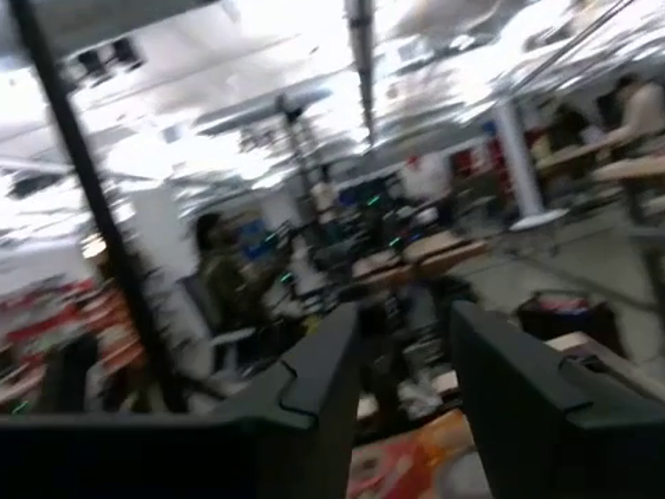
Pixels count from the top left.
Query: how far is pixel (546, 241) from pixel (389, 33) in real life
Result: My estimate is 9.5 ft.
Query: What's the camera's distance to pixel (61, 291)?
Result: I'd say 15.0 ft.
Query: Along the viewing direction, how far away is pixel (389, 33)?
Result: Roughly 15.4 ft.
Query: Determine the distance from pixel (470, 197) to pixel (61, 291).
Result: Close to 14.2 ft.
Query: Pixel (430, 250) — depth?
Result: Roughly 8.4 ft.
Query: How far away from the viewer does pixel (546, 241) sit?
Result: About 16.5 ft from the camera.
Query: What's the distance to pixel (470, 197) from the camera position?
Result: Its depth is about 16.0 ft.
